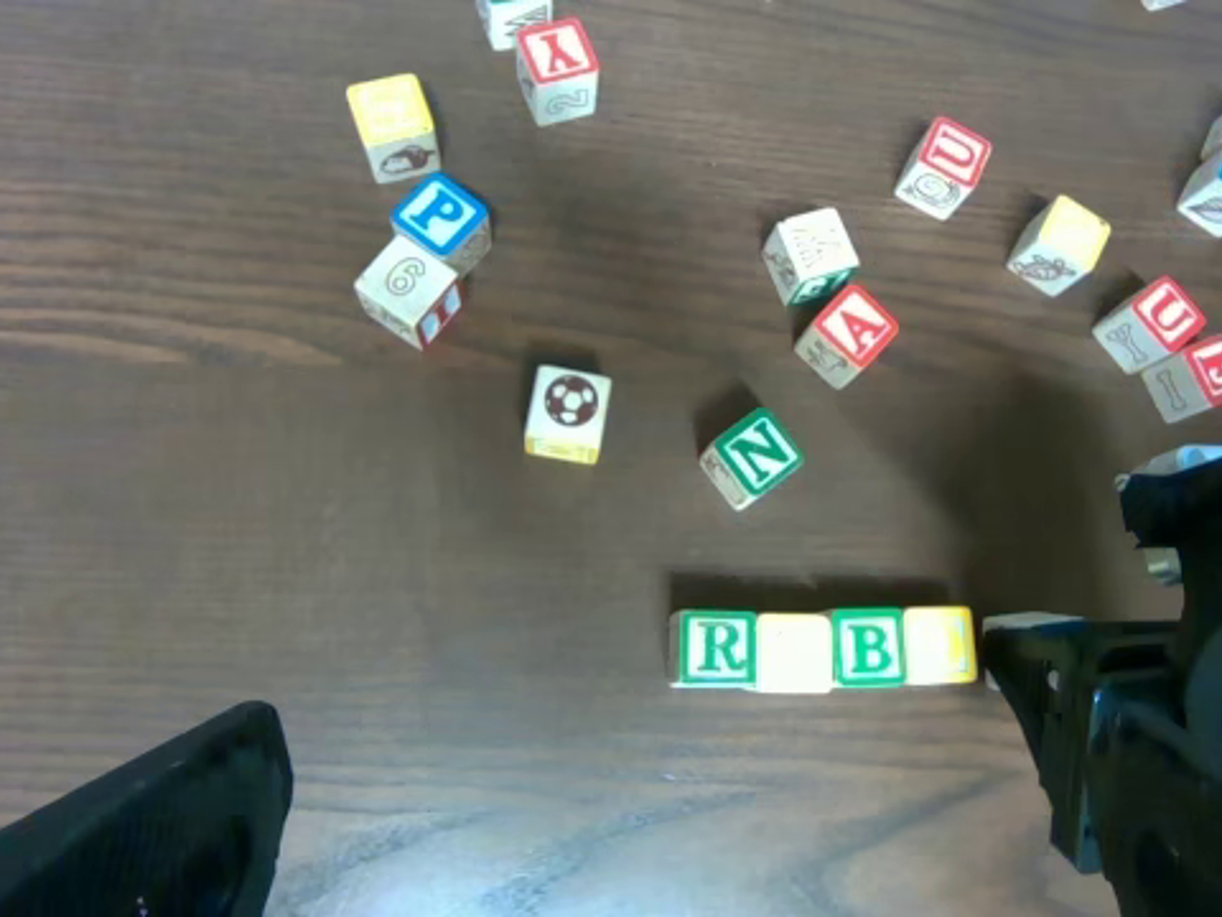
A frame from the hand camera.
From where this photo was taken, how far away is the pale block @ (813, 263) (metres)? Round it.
0.36 m.
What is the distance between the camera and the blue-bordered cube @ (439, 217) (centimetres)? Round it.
34 cm.
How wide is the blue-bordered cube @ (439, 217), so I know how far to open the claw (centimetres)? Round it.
4 cm.
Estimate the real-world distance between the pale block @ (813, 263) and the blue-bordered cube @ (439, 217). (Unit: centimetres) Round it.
16 cm.
